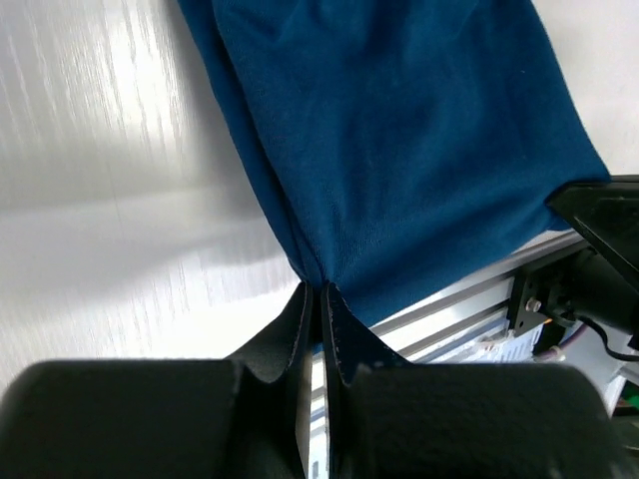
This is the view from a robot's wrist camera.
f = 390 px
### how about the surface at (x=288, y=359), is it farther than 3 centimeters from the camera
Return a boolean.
True

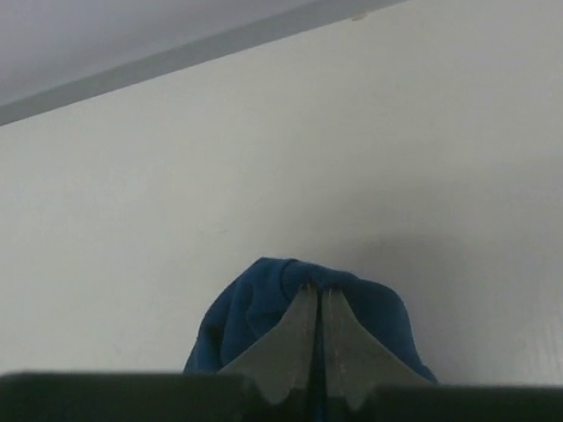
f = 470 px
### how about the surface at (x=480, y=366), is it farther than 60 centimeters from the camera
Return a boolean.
False

